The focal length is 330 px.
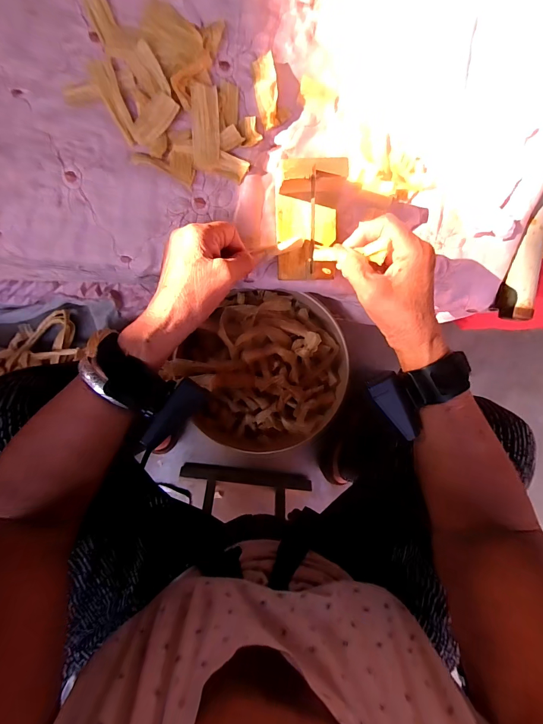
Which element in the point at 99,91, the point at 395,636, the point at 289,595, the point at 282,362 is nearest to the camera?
the point at 395,636

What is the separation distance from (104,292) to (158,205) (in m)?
0.401

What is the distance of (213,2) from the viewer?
336 millimetres

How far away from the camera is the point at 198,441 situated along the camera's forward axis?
2.452 ft

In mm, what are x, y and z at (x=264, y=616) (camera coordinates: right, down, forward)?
(-6, 192, 252)

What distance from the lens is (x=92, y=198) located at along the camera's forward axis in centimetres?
34.7

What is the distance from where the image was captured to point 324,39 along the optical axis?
13.77 inches

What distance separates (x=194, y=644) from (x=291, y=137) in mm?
455

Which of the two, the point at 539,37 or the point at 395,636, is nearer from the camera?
the point at 395,636

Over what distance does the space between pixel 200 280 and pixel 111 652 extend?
0.283 meters

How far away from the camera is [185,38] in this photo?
333 millimetres

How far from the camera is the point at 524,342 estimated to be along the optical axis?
0.776 m

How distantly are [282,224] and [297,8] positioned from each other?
222 millimetres

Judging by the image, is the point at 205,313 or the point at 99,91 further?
the point at 99,91

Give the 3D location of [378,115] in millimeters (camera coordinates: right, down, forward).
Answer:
(115, -265, 358)

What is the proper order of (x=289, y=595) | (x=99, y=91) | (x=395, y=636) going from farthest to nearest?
(x=99, y=91) > (x=289, y=595) > (x=395, y=636)

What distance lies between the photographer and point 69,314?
68.9 cm

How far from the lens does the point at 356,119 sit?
35.8cm

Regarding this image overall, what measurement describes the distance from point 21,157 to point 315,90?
1.018 feet

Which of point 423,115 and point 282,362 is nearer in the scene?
point 423,115

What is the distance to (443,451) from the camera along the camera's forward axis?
0.301m

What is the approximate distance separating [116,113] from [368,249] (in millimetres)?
291

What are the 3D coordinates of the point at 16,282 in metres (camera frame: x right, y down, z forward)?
(-0.528, -0.164, 0.689)
